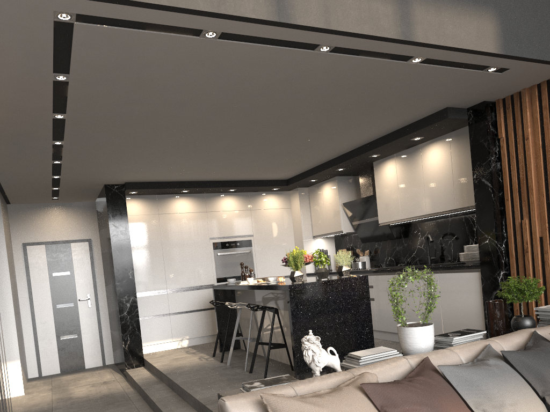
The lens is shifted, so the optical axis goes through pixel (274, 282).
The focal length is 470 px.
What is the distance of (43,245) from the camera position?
284 inches

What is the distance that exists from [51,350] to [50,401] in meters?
1.86

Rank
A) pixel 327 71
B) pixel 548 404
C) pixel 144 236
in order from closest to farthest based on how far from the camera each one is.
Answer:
pixel 548 404, pixel 327 71, pixel 144 236

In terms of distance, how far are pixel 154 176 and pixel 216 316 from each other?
2012 mm

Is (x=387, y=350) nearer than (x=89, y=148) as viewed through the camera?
Yes

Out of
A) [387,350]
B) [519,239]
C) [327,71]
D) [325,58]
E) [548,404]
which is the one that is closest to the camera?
[548,404]

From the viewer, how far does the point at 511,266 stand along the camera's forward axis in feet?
14.3

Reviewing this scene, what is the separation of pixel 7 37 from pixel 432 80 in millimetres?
2880

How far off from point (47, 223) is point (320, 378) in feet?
21.1

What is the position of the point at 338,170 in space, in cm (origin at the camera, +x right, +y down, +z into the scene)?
(86, -153, 643)

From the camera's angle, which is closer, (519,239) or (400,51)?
(400,51)

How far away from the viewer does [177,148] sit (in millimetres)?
4854

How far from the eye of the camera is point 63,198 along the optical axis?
7047 millimetres

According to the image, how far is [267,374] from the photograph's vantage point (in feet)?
15.8

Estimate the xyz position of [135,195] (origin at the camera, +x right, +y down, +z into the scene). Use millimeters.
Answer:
(-2009, -1262, 6777)

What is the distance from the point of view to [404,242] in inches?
251

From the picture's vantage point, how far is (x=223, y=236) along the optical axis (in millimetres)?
7366

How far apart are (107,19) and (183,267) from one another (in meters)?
4.91

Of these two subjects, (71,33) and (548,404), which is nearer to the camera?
(548,404)

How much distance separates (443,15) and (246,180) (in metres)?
4.30

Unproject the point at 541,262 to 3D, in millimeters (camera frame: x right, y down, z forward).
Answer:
(2334, -174, 4115)

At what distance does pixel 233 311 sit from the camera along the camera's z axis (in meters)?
6.42

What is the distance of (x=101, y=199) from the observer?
681 centimetres
